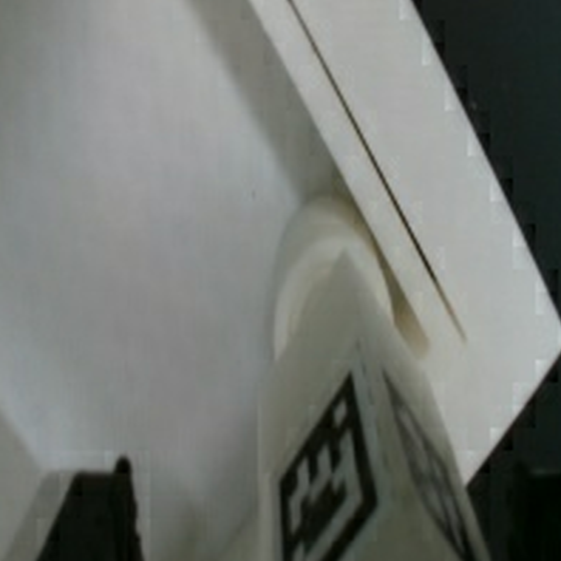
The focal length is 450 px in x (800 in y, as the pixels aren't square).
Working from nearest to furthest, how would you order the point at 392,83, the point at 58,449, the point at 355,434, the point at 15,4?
the point at 355,434 → the point at 392,83 → the point at 15,4 → the point at 58,449

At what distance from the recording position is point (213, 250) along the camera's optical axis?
14.8 centimetres

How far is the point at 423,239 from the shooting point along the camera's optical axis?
0.385 ft

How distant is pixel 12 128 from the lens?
143 mm

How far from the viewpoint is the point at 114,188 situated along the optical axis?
0.145 m

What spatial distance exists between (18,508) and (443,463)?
0.154 meters

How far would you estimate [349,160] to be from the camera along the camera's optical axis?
114 mm

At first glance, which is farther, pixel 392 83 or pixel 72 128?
pixel 72 128

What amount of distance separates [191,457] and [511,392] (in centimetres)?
10.5

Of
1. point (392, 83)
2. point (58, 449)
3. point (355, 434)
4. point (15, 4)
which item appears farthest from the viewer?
point (58, 449)

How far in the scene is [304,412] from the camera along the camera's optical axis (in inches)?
3.72

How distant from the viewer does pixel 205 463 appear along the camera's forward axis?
0.162 m

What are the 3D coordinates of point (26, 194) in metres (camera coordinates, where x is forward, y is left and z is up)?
(0.147, 0.082, 0.016)

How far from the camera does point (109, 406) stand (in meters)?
0.160

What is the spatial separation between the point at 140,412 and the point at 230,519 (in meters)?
0.039

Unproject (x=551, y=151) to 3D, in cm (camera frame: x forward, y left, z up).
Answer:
(14.1, -8.6, 2.3)

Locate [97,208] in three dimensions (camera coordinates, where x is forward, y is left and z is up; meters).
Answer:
(0.147, 0.059, 0.013)

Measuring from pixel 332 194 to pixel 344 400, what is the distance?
63 mm

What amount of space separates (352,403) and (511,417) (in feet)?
0.221

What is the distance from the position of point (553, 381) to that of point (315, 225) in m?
0.094

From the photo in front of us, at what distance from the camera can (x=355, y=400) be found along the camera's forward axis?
0.084 meters

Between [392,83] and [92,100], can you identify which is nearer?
[392,83]

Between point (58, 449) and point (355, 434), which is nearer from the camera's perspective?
point (355, 434)
